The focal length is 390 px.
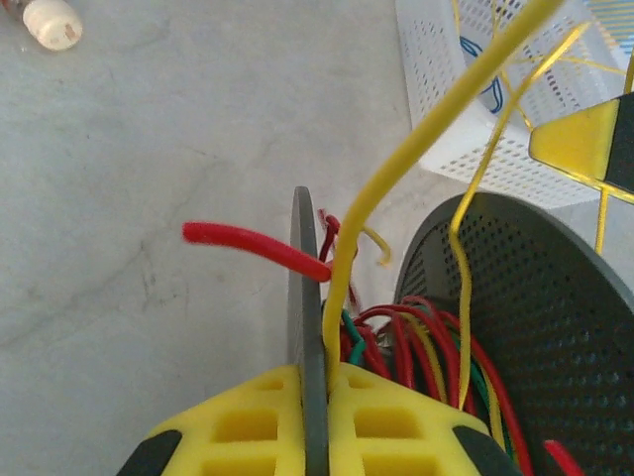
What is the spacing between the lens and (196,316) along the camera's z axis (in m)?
0.242

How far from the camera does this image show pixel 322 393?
0.065 m

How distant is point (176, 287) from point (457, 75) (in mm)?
263

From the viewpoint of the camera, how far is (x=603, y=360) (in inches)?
3.68

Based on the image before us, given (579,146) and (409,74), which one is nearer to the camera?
(579,146)

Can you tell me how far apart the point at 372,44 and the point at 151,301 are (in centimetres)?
38.4

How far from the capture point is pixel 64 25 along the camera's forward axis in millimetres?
263

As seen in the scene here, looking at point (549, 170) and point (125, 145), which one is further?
point (549, 170)

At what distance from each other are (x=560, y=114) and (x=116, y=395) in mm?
555

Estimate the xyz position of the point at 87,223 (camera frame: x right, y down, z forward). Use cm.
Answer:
(-13.8, -1.0, 23.8)

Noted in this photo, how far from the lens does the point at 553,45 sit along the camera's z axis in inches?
20.09

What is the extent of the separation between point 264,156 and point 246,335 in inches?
5.76

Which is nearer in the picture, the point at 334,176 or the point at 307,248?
the point at 307,248

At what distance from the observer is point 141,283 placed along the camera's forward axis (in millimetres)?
237

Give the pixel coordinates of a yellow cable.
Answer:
(416,149)

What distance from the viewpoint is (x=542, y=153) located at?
192 mm

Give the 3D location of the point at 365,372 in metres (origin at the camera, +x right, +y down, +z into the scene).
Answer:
(0.012, 0.029, 0.086)

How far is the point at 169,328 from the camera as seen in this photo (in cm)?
23.2
